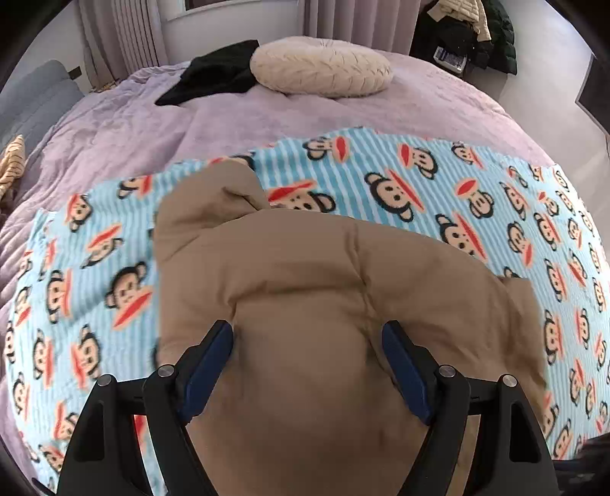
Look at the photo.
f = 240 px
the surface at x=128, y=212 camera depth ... 259 mm
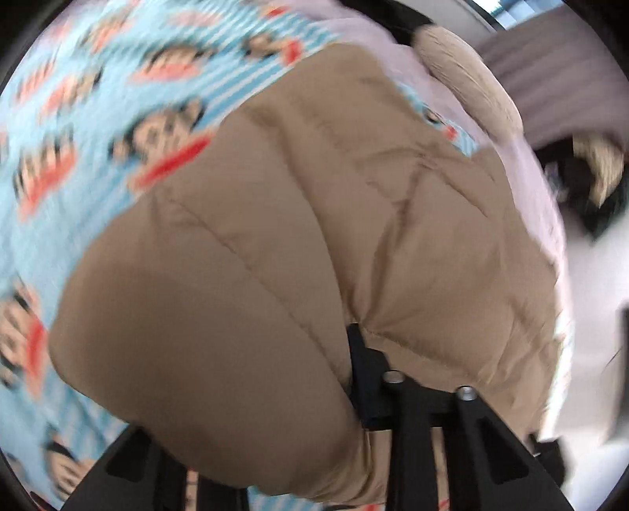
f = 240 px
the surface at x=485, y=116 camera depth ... 341 mm
